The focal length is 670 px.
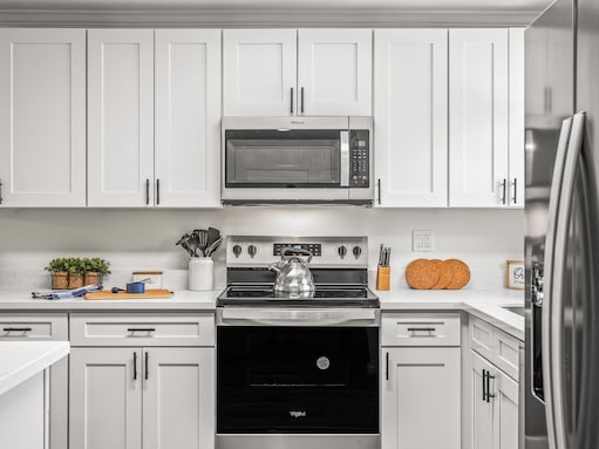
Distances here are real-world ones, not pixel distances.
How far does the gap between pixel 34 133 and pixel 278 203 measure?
1.28 metres

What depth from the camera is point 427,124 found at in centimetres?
341

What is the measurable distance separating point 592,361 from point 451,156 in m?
2.25

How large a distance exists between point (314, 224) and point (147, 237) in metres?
0.94

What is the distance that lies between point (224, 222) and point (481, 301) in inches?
56.9

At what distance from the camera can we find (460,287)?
12.1ft

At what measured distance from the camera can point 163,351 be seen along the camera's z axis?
3106 millimetres

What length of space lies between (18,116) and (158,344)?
136 cm

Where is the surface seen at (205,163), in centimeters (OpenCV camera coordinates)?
(-47, -31, 338)

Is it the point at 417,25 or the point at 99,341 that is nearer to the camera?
the point at 99,341

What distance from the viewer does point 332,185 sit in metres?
3.35

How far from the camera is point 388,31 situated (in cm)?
339

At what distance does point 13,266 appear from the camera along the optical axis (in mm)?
3707

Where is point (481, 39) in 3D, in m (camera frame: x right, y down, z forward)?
(0.92, -0.94, 3.41)

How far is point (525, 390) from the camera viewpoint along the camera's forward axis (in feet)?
5.56

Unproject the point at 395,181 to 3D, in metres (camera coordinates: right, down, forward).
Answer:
(0.49, -0.22, 3.41)

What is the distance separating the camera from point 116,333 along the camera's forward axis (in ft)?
10.2

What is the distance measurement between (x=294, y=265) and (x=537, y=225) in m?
1.93

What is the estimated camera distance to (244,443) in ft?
10.1
